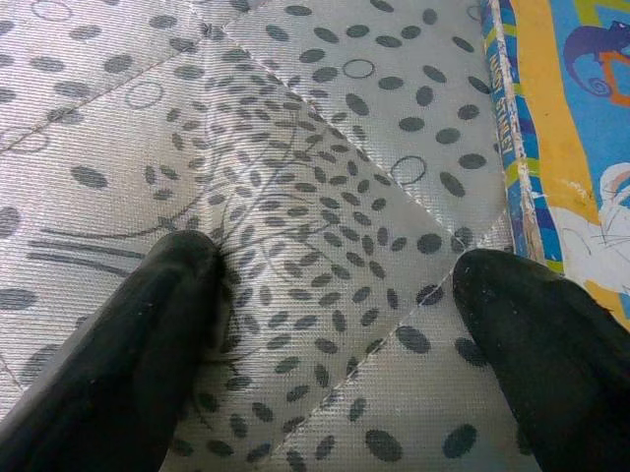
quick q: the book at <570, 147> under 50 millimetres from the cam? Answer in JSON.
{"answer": false}
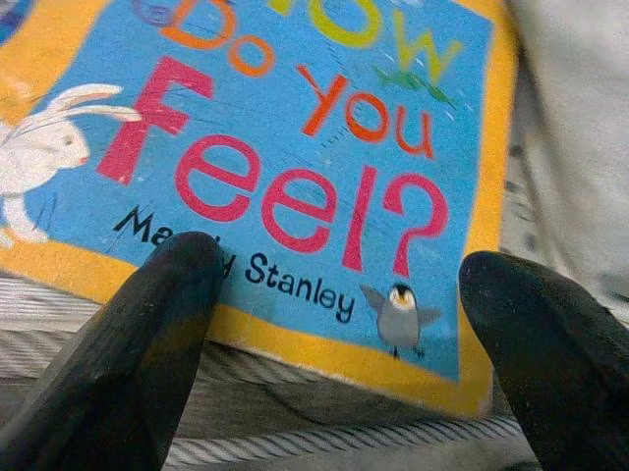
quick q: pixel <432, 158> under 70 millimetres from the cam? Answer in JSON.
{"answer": false}
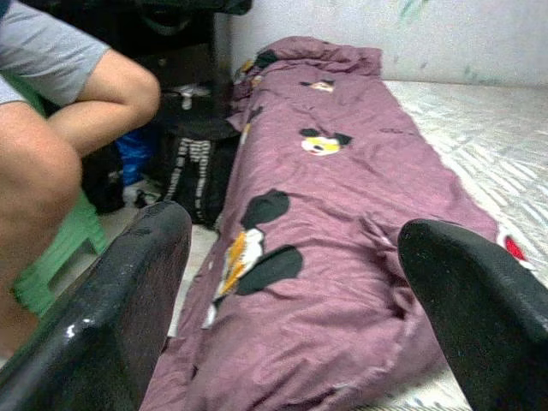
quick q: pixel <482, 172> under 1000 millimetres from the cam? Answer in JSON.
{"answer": true}
